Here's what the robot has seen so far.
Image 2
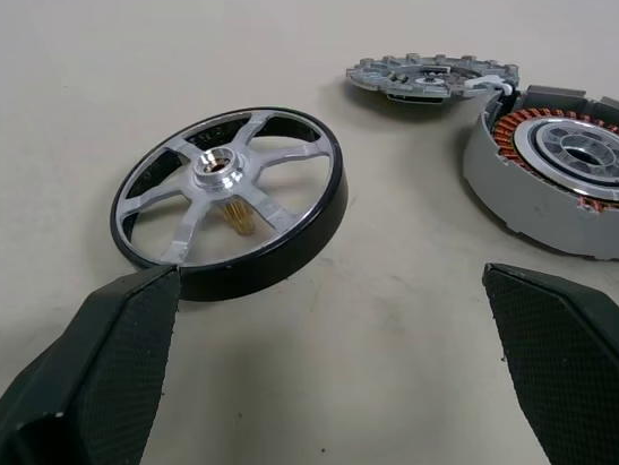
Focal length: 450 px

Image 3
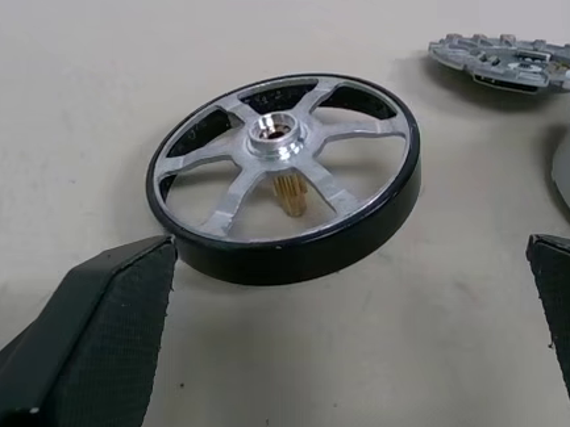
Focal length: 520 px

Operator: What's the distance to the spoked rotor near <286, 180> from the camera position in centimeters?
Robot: 16.5 cm
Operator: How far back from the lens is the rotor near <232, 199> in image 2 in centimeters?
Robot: 15.3 cm
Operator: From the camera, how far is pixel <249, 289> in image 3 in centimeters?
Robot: 15.0 cm
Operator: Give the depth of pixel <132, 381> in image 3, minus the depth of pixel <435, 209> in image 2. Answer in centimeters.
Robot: -10.3 cm
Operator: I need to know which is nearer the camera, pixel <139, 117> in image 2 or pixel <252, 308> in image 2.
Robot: pixel <252, 308> in image 2
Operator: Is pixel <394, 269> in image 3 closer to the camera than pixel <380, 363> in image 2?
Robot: no
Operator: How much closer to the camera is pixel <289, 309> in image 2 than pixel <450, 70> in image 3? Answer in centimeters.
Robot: 8.7 cm
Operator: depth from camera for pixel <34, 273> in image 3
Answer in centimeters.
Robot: 16.0 cm
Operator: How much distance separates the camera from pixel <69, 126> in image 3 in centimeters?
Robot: 20.3 cm
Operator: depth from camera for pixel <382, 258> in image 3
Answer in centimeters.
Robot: 15.7 cm
